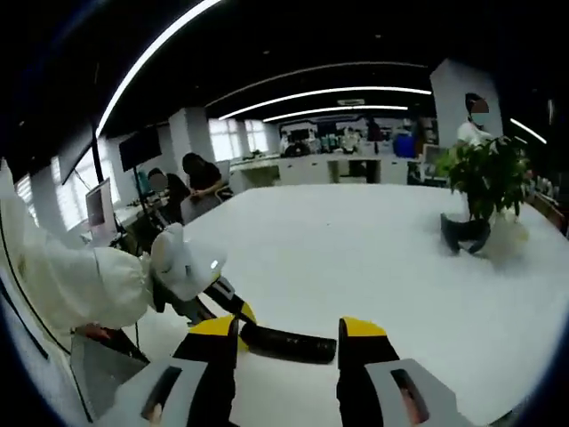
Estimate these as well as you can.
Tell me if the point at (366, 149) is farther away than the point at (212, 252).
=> yes
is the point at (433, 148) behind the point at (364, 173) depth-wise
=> no
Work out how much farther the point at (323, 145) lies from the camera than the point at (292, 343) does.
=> around 11.9 feet
